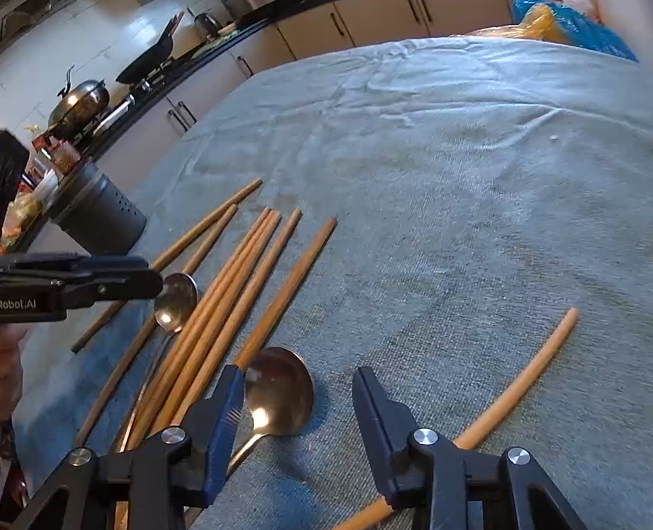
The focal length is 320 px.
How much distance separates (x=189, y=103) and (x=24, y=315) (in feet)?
4.037

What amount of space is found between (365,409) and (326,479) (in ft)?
0.148

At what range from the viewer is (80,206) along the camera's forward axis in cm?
24.4

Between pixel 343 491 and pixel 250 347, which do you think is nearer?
pixel 343 491

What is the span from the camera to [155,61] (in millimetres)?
1052

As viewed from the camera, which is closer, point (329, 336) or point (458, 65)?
point (329, 336)

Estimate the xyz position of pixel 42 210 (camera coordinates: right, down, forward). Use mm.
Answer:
(-861, -194, 695)

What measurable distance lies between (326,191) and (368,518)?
0.634 feet

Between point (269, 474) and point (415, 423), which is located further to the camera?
point (269, 474)

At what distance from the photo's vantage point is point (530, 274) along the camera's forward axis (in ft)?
0.422

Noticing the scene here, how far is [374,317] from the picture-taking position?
0.148m

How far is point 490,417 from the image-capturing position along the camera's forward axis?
3.83 inches

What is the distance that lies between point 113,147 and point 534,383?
3.890ft

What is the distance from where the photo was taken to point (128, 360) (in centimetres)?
19.1

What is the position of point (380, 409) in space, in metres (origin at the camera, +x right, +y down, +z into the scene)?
(0.017, 0.042, 0.087)

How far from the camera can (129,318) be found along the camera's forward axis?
0.226 metres

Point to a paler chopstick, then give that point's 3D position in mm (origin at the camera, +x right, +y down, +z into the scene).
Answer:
[525, 377], at (77, 40, 101)

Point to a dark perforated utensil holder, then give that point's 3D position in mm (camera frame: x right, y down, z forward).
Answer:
(103, 216), at (-222, -54, 266)

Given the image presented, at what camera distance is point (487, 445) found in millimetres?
95
